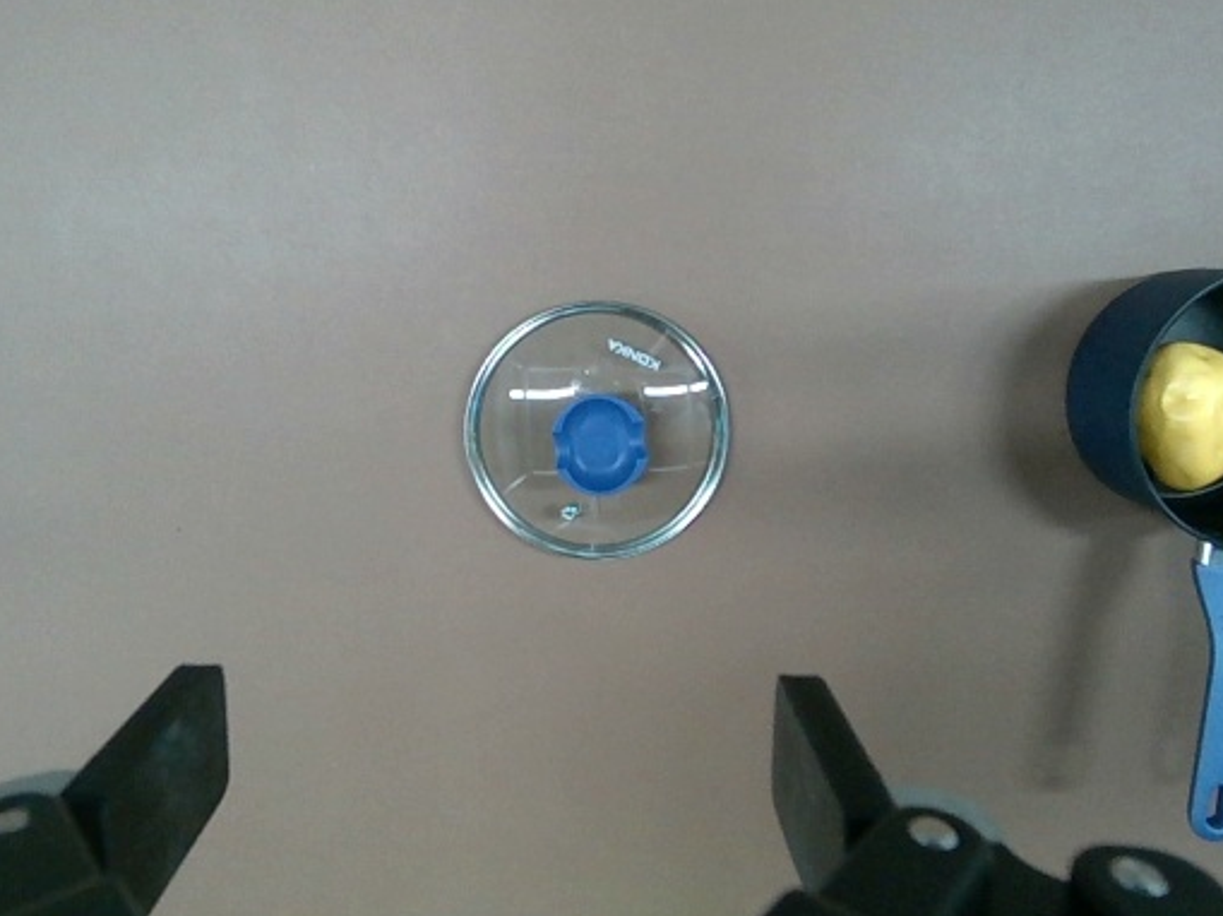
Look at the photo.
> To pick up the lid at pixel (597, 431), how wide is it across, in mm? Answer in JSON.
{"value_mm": 174}
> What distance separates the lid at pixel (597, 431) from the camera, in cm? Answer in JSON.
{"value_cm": 56.3}
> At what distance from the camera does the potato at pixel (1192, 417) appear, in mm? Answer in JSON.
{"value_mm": 549}
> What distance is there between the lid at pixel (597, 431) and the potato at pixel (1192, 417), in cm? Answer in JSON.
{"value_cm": 35.4}
